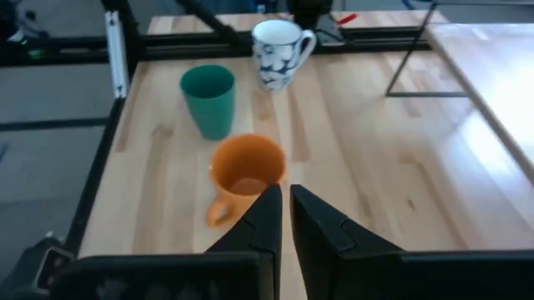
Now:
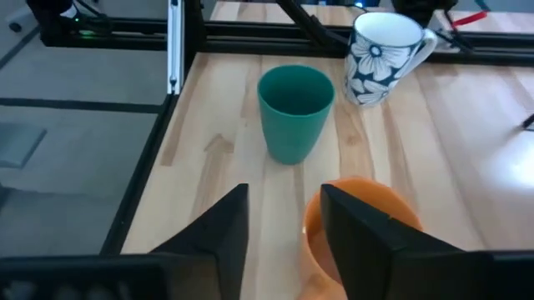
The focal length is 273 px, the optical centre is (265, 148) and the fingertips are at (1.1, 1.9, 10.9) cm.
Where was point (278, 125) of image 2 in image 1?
[199, 109]
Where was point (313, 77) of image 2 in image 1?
[219, 72]
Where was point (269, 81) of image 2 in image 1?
[189, 78]
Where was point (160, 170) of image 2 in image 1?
[116, 156]
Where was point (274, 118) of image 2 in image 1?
[195, 104]
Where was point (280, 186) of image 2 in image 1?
[210, 156]
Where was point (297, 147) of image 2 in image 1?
[218, 124]
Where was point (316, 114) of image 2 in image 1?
[223, 96]
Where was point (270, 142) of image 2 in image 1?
[198, 124]
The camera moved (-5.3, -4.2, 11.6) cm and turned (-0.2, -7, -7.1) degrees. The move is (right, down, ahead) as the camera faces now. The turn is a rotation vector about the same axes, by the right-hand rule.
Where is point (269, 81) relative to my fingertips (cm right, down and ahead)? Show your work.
In image 1: (189, 78)
Lens distortion: small
With the camera's turn undone = (189, 78) rotated by (0.2, 7, 7.1) degrees = (233, 72)
Shift in x = 233 - 269 = -36 px
Pixels from centre = 233 - 265 = -32 px
Depth = (focal length · move right - pixels from centre · move ahead) / shift = (273 · (-5.3) - (-32) · 11.6) / (-36) = (-1446.9 - (-371.2)) / (-36) = -1075.7 / (-36) = 29.9 cm
Right of the camera = (x - centre x) · depth / focal length = (269 - 265) · 29.9 / 273 = 0.4 cm
Down from the camera = (y - centre y) · depth / focal length = (81 - 148) · 29.9 / 273 = -7.3 cm
Offset = (right, down, depth) - fingertips = (0.4, -7.3, 29.9) - (1.1, 1.9, 10.9) = (-0.7, -9.2, 19.0) cm
If I closed now, would that point be between the fingertips? no
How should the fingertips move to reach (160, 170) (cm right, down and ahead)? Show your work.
In image 1: (116, 156)
Lens distortion: small
With the camera's turn undone = (116, 156) rotated by (0.2, 7, 7.1) degrees = (157, 139)
Shift in y = 139 - 170 = -31 px
Pixels from centre = 139 - 148 = -9 px
Depth = (focal length · move down - pixels from centre · move ahead) / shift = (273 · (-4.2) - (-9) · 11.6) / (-31) = (-1146.6 - (-104.4)) / (-31) = -1042.2 / (-31) = 33.6 cm
Right of the camera ≈ -13.1 cm
Down from the camera ≈ 2.8 cm
Offset = (right, down, depth) - fingertips = (-13.1, 2.8, 33.6) - (1.1, 1.9, 10.9) = (-14.2, 0.9, 22.7) cm
If I closed now, would that point be between the fingertips? no
